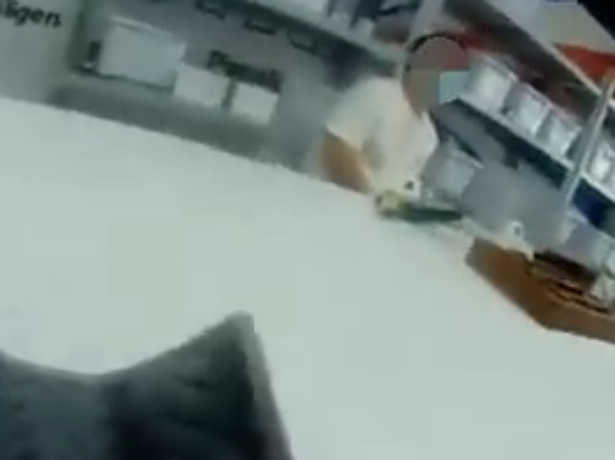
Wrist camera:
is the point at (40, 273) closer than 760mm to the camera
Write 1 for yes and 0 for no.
1

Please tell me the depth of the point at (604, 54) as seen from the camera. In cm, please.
375.2cm

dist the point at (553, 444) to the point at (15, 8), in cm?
277.6cm

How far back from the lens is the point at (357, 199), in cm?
110.8cm

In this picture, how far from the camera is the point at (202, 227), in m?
0.552m

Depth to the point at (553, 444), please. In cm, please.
38.7cm

